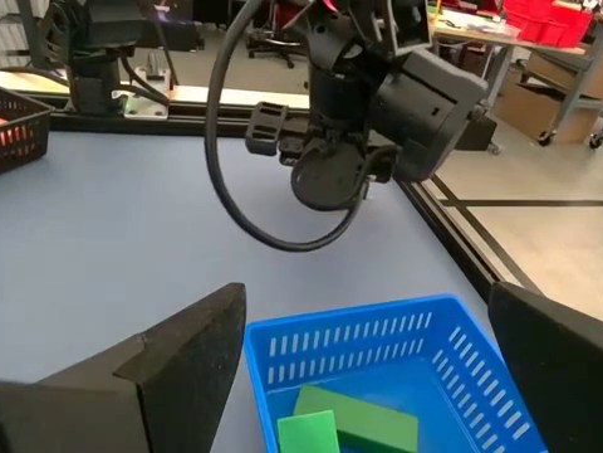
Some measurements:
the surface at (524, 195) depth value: 92.9 inches
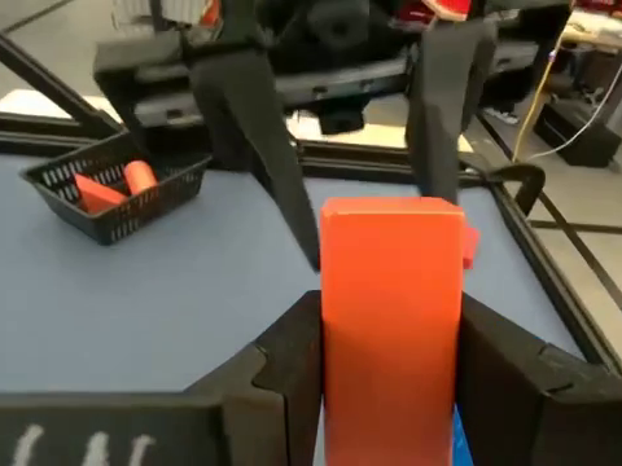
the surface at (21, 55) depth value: 18.7 inches
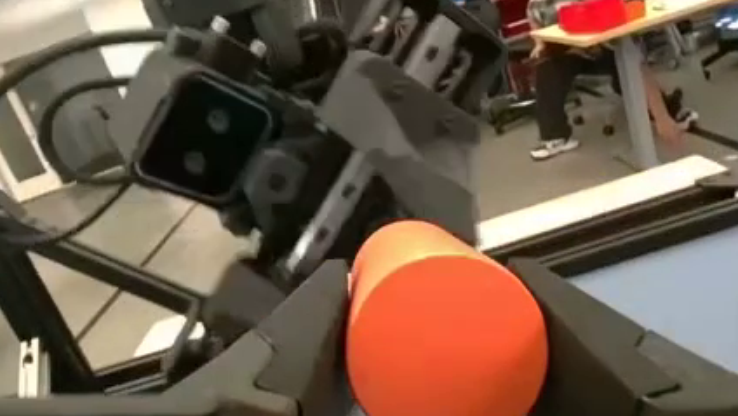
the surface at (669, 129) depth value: 106.6 inches
